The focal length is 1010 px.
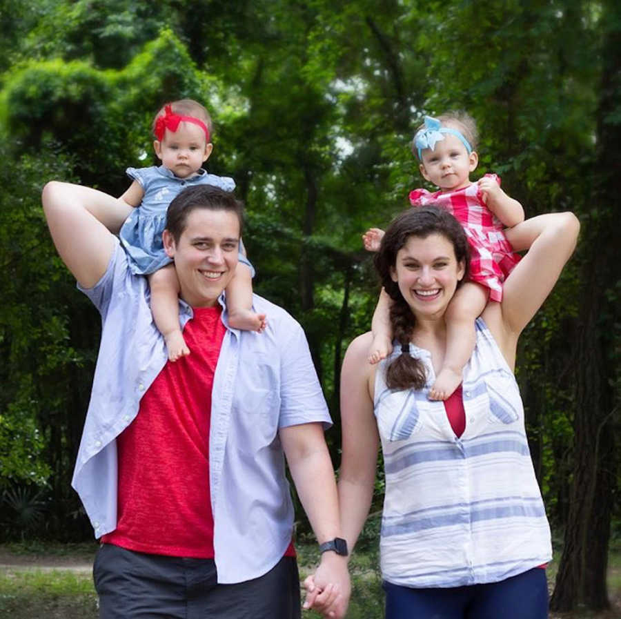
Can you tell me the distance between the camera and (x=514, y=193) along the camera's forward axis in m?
9.00

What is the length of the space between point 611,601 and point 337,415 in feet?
16.5

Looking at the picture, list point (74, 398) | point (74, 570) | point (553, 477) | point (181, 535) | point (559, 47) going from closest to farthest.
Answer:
1. point (181, 535)
2. point (559, 47)
3. point (553, 477)
4. point (74, 570)
5. point (74, 398)

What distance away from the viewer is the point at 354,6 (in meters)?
14.3

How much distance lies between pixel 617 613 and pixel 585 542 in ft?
2.41

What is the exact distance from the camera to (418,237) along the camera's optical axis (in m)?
2.81

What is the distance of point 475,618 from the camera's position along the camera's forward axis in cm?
265

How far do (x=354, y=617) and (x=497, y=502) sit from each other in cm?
360

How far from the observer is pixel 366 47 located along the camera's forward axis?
17125 millimetres

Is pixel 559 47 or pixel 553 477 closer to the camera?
pixel 559 47

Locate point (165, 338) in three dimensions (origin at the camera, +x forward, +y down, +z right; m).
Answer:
(2.87, 0.08, -0.41)

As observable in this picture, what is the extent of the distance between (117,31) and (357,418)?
42.0 ft

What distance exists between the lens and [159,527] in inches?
109

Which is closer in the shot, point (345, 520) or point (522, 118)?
point (345, 520)

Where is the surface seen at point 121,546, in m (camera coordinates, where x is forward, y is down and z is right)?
(2.81, 0.66, -0.53)

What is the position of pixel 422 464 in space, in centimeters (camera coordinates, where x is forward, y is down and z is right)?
(266, 41, 30)

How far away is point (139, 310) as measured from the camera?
9.67ft

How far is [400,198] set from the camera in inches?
383

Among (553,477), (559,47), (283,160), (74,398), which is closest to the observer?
(559,47)

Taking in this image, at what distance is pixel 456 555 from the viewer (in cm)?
261

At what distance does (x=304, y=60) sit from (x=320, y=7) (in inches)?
116

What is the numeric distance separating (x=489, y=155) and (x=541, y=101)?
0.90 metres

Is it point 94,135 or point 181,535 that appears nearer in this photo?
point 181,535
